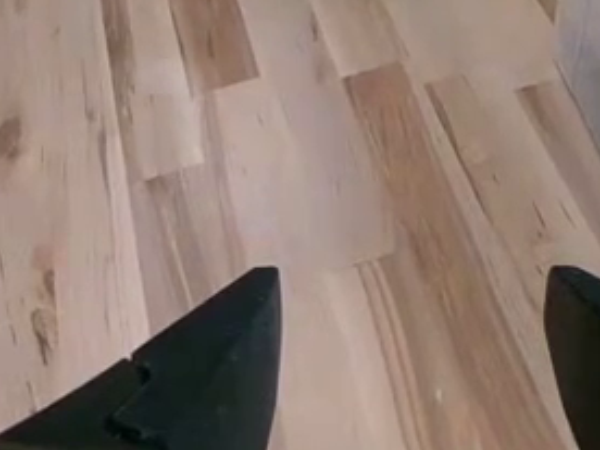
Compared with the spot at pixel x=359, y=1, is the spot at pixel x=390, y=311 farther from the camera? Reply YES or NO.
NO

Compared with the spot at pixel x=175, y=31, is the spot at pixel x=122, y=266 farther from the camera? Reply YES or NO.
NO

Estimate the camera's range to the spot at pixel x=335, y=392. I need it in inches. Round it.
~13 in

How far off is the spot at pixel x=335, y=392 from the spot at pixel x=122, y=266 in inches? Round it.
~5 in

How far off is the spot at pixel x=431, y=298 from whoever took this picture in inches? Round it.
~13 in

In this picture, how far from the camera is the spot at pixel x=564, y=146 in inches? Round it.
~14 in

